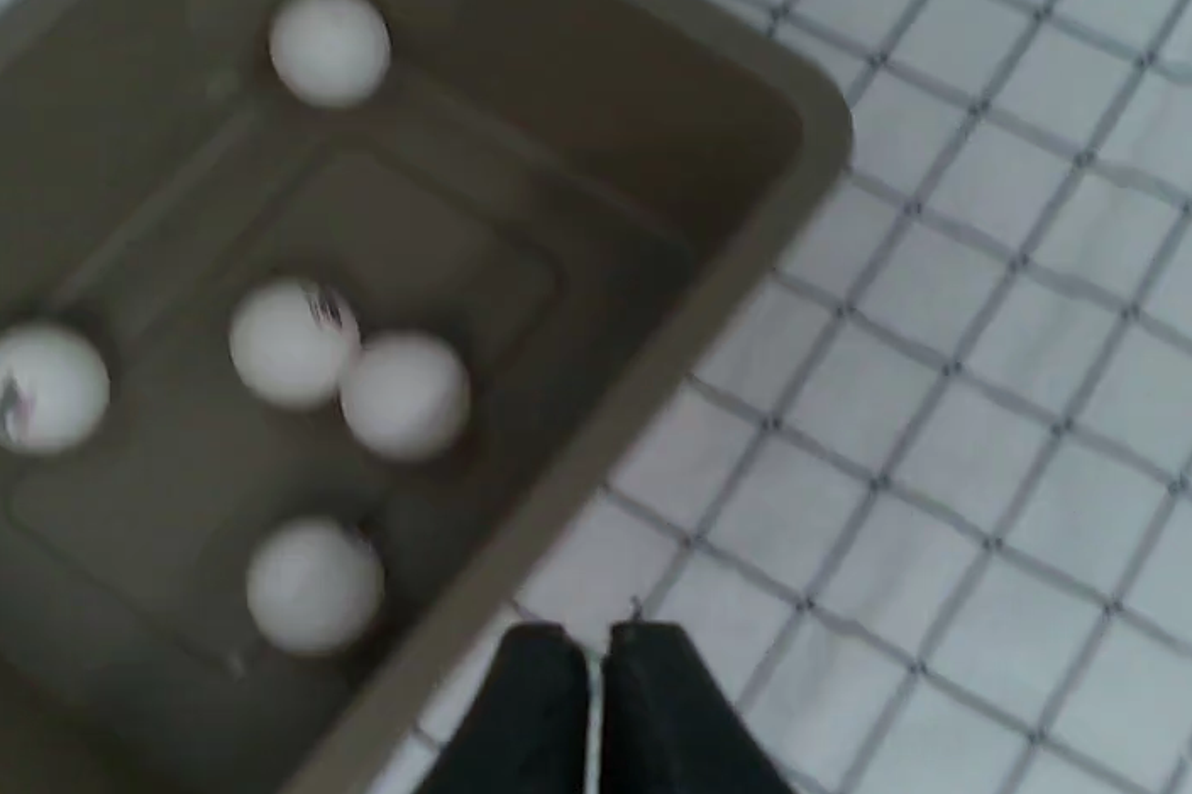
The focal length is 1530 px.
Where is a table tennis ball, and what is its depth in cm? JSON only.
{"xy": [329, 41], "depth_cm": 49.2}
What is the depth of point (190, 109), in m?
0.487
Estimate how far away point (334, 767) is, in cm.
36.3
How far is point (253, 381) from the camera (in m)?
0.472
